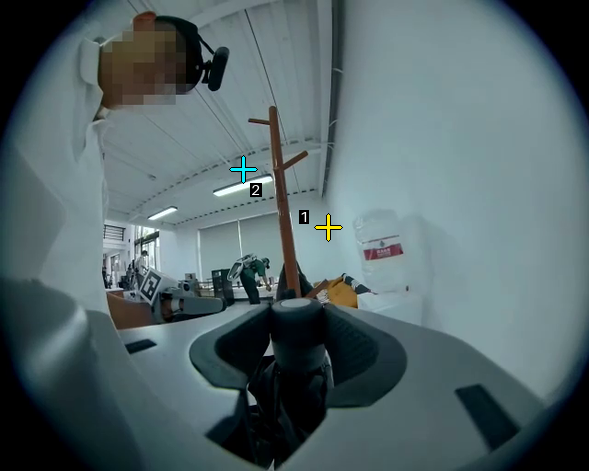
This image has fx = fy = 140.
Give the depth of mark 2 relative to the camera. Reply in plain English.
Roughly 222 cm.
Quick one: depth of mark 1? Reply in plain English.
373 cm or so.
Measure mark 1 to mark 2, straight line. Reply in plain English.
I'd say 253 cm.
